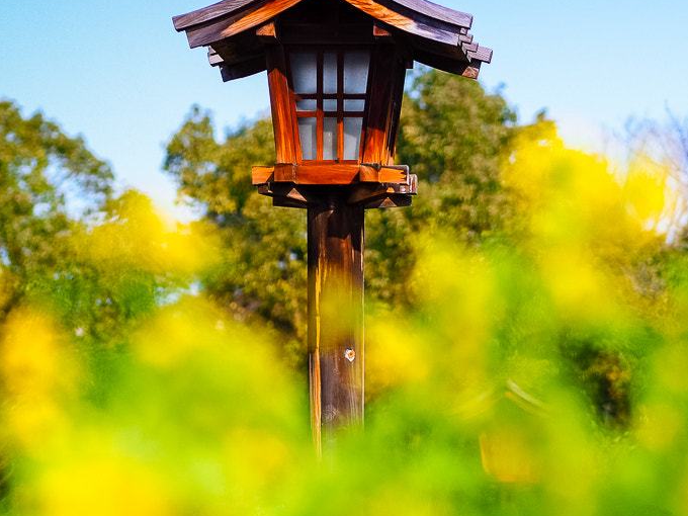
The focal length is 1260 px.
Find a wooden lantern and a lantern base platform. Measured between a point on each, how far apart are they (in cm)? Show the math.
Wooden lantern: at (335, 123), depth ≈ 312.2 cm
Lantern base platform: at (336, 184), depth ≈ 305.1 cm
Difference across the image ≈ 15.6 cm
Depth difference = 312.2 - 305.1 = 7.1 cm
Straight-line distance = √(difference across the image² + depth difference²) = √(15.6² + 7.1²) = 17.1 cm
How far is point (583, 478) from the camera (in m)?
1.39
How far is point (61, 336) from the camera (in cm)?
151.5
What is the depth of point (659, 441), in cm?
136.4
